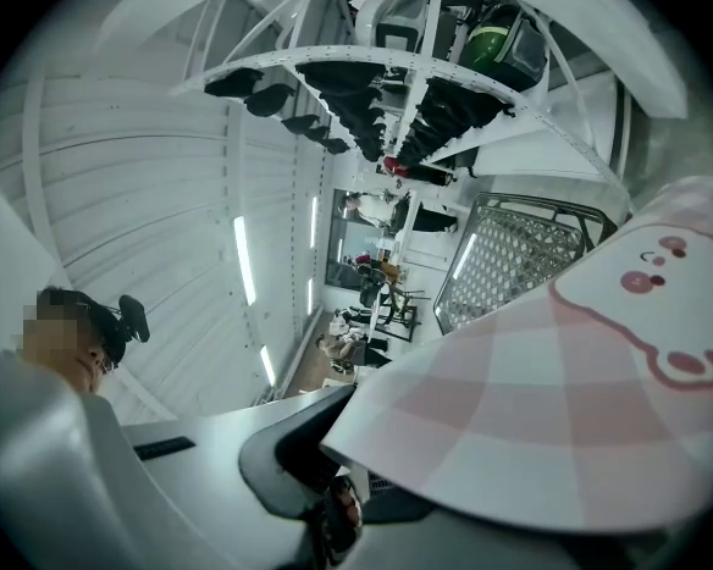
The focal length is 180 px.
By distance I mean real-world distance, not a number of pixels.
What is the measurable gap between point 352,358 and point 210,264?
2557 mm

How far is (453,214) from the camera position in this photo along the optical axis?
90.23 inches

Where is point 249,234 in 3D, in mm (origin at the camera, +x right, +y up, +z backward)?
(-1709, 819, -2667)

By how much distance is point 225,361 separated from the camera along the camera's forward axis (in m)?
2.414

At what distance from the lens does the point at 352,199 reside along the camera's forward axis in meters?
2.345

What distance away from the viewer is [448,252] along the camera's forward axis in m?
2.330

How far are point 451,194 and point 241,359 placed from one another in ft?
14.484

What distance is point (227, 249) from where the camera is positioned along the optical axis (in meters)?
2.232

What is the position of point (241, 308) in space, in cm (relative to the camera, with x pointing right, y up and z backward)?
(-192.7, -37.4, -275.3)

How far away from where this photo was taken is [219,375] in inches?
88.98

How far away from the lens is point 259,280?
10.471ft

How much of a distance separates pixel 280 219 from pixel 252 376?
3.329 metres

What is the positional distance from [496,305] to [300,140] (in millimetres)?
4373

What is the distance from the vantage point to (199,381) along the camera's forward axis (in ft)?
6.029

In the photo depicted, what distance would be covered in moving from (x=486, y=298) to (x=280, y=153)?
3.844 m

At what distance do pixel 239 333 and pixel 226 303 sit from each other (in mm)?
711

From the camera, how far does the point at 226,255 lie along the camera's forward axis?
2.225 metres

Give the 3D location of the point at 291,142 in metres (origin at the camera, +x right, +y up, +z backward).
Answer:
(-1.285, 2.868, -3.057)
